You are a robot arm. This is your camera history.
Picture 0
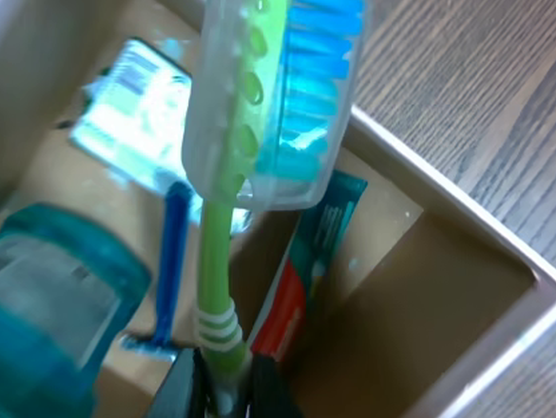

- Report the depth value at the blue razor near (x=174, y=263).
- About 213mm.
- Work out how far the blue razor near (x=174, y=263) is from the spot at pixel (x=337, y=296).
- About 94mm.
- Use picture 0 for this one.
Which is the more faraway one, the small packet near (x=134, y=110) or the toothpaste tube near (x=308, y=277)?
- The toothpaste tube.
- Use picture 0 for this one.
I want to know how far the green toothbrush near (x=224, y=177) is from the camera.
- About 75mm.
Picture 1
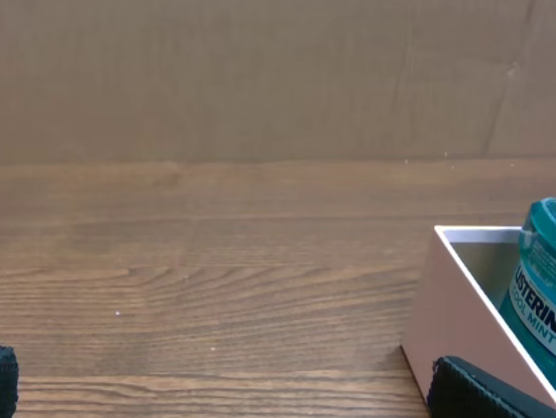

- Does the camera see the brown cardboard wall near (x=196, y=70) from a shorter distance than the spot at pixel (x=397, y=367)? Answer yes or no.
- No.
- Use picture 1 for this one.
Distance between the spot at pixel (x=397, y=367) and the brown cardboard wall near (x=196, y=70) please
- About 411mm.
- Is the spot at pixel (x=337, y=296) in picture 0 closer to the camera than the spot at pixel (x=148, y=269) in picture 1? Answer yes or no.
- Yes.
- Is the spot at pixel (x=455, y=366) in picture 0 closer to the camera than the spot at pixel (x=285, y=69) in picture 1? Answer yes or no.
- Yes.
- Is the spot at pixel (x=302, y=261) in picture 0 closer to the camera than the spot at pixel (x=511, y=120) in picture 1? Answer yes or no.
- Yes.
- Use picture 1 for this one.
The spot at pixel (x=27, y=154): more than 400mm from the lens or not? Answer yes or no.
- Yes.
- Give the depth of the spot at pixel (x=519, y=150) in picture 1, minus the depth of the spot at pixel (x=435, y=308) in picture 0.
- 476mm.
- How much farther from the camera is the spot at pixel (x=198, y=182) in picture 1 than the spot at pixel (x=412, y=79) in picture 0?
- 324mm.
